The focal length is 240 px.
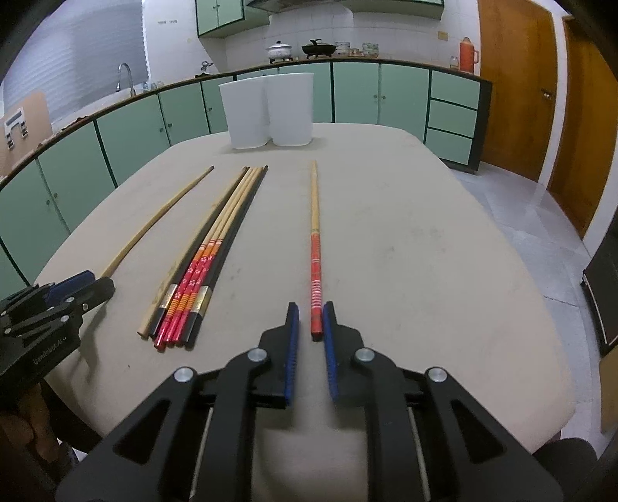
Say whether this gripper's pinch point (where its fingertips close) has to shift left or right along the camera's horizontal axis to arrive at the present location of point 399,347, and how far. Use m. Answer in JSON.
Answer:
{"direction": "right", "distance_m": 0.046}

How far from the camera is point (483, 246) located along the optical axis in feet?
0.537

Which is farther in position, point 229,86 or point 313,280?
point 229,86

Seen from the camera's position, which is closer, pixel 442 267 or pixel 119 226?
pixel 442 267

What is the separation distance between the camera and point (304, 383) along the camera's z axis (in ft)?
0.334

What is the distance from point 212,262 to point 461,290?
6.87 inches

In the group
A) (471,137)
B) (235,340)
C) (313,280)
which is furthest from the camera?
(471,137)

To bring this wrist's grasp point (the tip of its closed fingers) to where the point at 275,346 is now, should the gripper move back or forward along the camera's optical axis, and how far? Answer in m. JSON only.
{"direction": "back", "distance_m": 0.039}

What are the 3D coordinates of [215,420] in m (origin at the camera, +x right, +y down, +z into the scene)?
(-0.026, 0.046, 0.049)

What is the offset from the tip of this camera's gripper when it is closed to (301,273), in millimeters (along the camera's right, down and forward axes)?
(-6, -23, 25)

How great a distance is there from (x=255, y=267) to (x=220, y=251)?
32 millimetres

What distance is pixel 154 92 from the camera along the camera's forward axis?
41.72 inches

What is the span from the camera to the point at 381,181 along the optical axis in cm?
24.9

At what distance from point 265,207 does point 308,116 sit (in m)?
0.216

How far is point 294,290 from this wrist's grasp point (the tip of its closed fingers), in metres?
0.023

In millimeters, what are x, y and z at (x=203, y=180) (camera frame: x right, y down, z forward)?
(-143, -97, 285)

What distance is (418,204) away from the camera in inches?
8.32

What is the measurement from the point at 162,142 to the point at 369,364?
1.803 meters

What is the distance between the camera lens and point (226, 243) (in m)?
0.179

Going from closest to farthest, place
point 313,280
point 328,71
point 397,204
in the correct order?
point 313,280 → point 397,204 → point 328,71

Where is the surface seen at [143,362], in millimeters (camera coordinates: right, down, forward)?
(-100, 65, 105)

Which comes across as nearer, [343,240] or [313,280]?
[313,280]

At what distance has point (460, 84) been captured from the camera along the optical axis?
1079 mm

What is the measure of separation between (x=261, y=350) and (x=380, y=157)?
306 mm

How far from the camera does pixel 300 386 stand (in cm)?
10.0

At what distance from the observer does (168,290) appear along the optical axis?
0.143m

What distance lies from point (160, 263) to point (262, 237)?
9.0 cm
